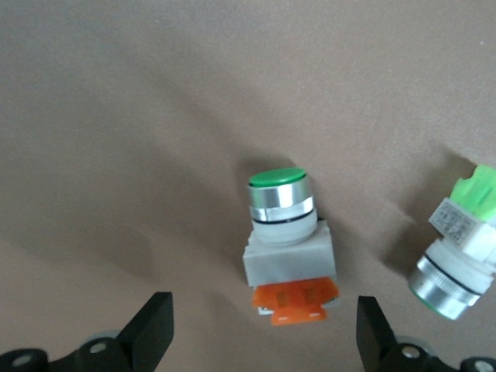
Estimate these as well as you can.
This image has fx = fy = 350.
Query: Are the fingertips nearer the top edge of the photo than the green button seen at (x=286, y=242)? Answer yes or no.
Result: no
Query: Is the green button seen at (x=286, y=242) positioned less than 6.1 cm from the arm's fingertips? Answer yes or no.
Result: yes
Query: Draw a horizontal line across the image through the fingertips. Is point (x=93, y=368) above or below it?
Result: below
